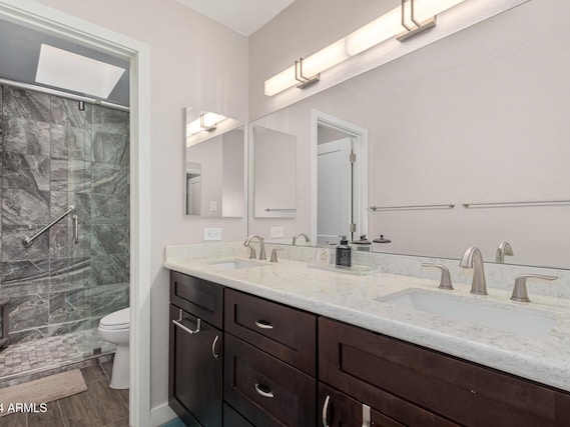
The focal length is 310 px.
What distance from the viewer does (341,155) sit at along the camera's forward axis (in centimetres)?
163

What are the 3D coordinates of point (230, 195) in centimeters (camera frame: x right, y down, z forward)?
(-37, -13, 218)

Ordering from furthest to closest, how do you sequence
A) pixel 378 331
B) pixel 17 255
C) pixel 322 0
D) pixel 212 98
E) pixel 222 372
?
pixel 17 255 → pixel 212 98 → pixel 322 0 → pixel 222 372 → pixel 378 331

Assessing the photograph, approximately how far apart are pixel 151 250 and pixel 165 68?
1056mm

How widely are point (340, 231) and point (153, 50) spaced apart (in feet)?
4.80

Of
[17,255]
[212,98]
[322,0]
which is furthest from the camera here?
[17,255]

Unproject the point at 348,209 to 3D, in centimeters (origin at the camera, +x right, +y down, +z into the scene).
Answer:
(33, -2, 161)

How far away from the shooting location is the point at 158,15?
71.8 inches

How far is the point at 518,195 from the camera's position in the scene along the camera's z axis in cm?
104

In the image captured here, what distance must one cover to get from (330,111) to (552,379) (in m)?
1.49

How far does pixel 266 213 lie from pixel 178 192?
59cm

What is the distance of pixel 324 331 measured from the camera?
2.96ft

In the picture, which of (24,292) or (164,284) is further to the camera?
(24,292)

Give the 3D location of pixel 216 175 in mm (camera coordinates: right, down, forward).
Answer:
(-452, -255, 2111)

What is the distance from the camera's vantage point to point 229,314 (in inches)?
51.6

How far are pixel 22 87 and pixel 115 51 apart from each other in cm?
184

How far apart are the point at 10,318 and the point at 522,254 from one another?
12.4 ft

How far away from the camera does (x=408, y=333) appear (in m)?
0.70

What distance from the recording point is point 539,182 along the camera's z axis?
39.4 inches

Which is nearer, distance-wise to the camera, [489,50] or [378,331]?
[378,331]

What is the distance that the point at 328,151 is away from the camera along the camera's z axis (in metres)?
1.70

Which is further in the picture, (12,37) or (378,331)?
(12,37)

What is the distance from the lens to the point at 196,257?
1946 millimetres
